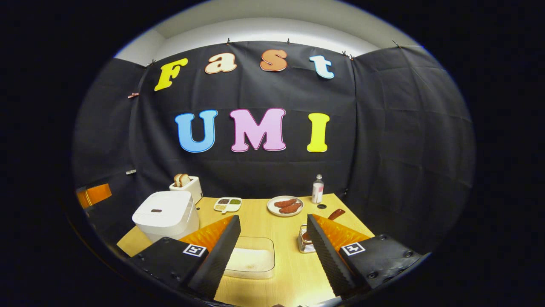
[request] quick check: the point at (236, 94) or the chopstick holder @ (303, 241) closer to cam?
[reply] chopstick holder @ (303, 241)
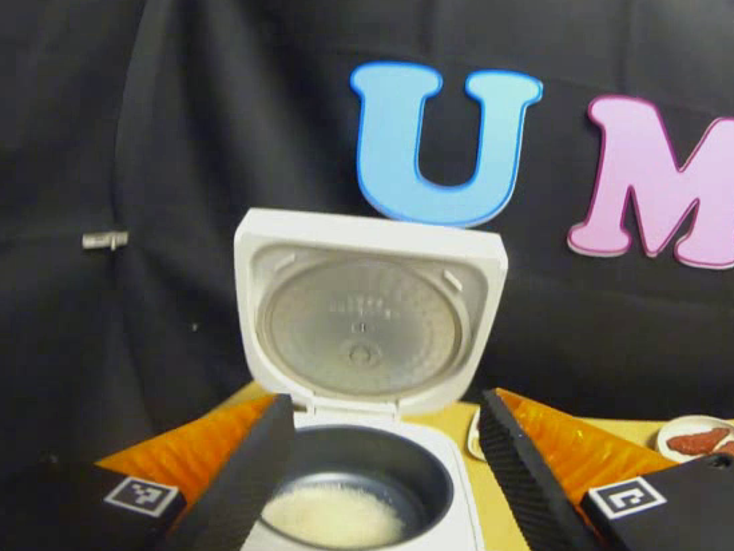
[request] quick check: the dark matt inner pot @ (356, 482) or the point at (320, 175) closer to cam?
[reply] dark matt inner pot @ (356, 482)
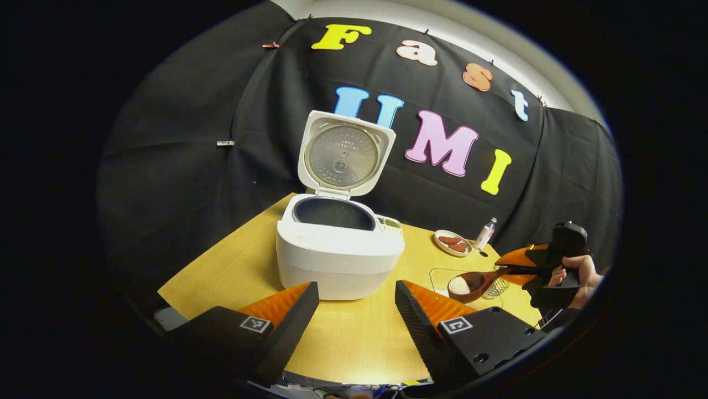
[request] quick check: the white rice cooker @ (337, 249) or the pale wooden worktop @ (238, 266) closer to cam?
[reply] white rice cooker
